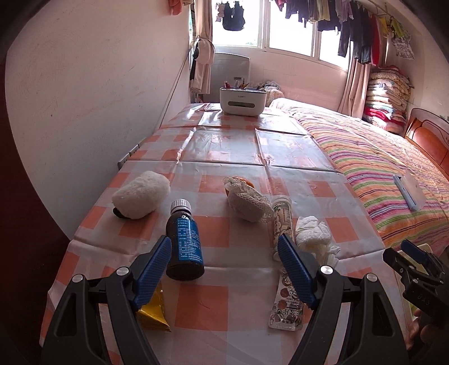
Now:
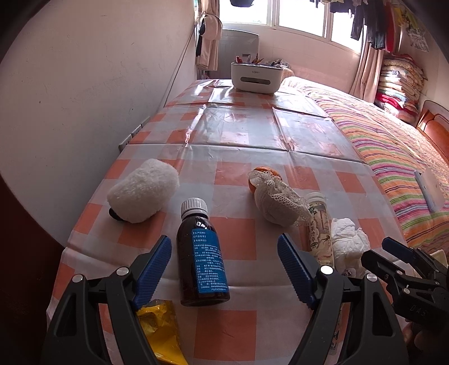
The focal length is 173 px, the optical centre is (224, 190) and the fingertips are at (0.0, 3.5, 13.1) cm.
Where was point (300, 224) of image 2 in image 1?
[267, 221]
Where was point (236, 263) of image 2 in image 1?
[212, 249]
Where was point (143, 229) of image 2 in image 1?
[140, 224]
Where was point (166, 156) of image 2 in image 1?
[160, 170]
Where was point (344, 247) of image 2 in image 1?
[305, 236]
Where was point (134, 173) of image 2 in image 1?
[134, 180]
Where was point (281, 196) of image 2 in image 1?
[245, 194]
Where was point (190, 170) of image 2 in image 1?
[179, 181]
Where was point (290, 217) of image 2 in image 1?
[257, 213]
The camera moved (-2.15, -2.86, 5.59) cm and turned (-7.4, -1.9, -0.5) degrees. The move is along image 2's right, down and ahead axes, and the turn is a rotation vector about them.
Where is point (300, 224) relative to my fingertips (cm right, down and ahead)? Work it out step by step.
In image 1: (267, 221)
Lens distortion: too large to triangulate
Depth ≈ 18.4 cm
Right of the camera ≈ 8.8 cm
Down from the camera ≈ 3.9 cm
Offset = (right, down, depth) − fingertips = (8.8, 3.9, 18.4) − (0.0, 3.5, 13.1) = (8.8, 0.4, 5.3) cm
If I closed now, would that point be between the fingertips? no
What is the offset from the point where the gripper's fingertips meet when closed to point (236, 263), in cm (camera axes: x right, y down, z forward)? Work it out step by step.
In image 1: (212, 249)
Lens distortion: small
With the camera's turn undone = (212, 249) rotated by (7.4, 1.9, 0.5) degrees = (218, 225)
Parallax in y = 225 − 263 = -38 px
Pixels from centre = 225 − 190 = 35 px
Depth = (focal length × move down − pixels from centre × move ahead) ÷ parallax = (173 × (-2.86) − 35 × 5.59) ÷ (-38) = (-494.78 − 195.65) ÷ (-38) = -690.43 ÷ (-38) = 18.2 cm
Right of the camera ≈ 1.3 cm
Down from the camera ≈ 8.2 cm
Offset = (right, down, depth) − fingertips = (1.3, 8.2, 18.2) − (0.0, 3.5, 13.1) = (1.3, 4.7, 5.1) cm
If I closed now, would that point be between the fingertips? no
